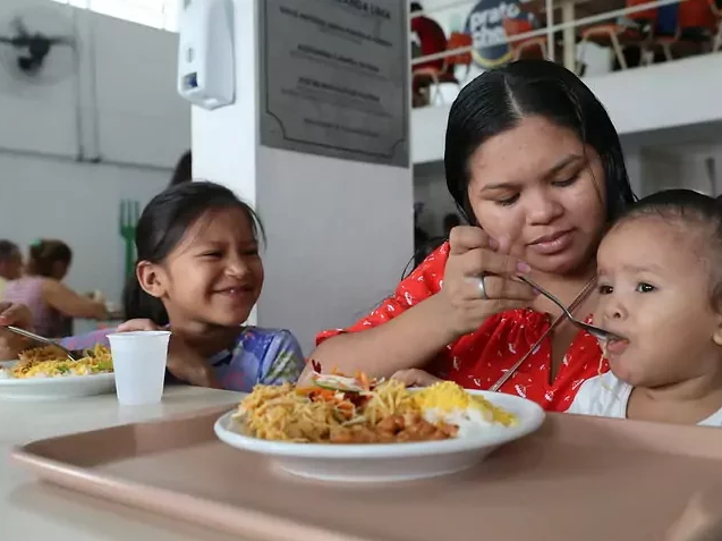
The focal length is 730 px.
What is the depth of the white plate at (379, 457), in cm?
52.1
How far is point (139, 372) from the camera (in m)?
1.016
